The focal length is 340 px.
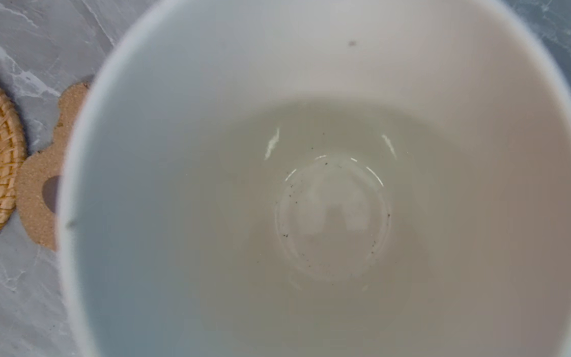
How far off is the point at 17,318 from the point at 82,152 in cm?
18.8

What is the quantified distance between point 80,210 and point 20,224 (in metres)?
0.180

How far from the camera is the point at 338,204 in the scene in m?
0.139

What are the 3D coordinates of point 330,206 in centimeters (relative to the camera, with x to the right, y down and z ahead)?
(1.9, 1.1, 13.9)

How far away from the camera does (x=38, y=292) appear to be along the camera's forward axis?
19.6cm

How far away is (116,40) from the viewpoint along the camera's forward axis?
210 millimetres

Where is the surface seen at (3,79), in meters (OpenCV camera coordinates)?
(-0.149, -0.049, 0.213)

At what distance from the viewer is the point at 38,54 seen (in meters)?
0.213

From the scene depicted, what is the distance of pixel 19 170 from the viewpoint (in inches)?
7.79

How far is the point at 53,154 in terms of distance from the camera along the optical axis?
19.7cm

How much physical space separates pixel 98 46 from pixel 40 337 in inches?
5.82

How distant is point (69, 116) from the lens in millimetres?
199

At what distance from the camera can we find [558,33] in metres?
0.186

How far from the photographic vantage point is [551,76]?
49mm

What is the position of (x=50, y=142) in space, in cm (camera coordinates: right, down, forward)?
(-12.3, -1.7, 20.6)
